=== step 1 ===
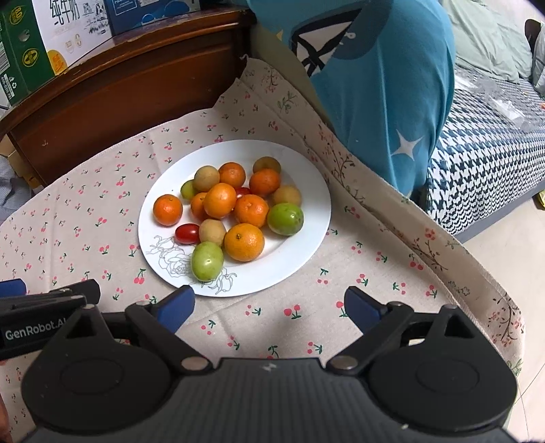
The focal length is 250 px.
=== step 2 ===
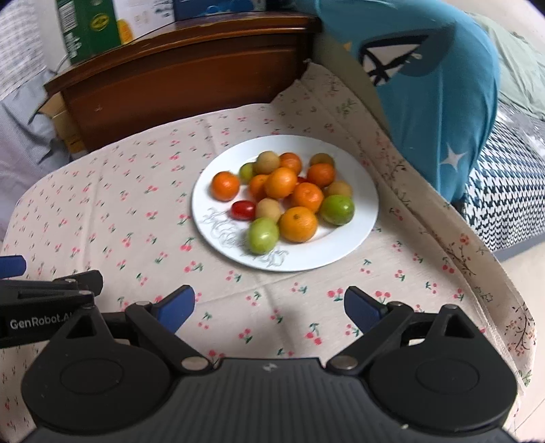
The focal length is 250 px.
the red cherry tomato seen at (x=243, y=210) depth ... 251 mm
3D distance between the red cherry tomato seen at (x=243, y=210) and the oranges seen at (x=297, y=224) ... 59 mm
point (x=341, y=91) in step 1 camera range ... 173 mm
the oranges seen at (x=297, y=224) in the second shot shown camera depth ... 224 mm
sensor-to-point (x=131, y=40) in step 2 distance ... 282 mm
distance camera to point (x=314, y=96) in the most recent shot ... 341 mm
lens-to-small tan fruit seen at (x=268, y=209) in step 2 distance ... 237 mm
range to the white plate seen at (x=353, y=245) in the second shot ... 224 mm
